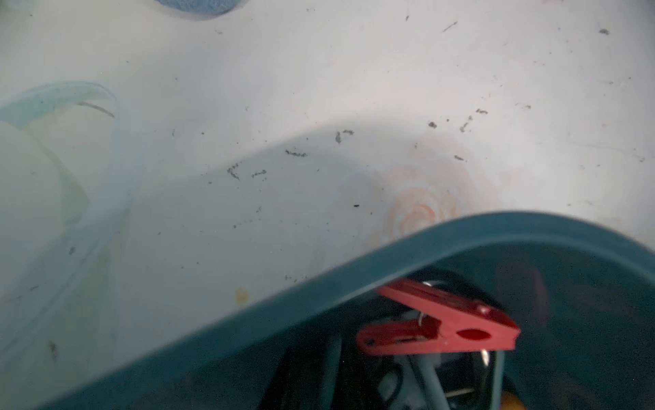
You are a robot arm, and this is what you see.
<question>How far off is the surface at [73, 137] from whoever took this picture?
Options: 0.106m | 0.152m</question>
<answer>0.106m</answer>
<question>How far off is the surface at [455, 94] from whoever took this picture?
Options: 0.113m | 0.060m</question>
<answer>0.113m</answer>
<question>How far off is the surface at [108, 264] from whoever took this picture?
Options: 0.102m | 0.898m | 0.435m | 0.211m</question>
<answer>0.102m</answer>
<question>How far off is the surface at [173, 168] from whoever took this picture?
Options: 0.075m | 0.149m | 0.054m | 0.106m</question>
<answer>0.106m</answer>
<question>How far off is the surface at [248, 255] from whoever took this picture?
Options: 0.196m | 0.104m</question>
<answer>0.104m</answer>
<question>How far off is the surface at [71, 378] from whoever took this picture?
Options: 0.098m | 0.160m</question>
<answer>0.098m</answer>
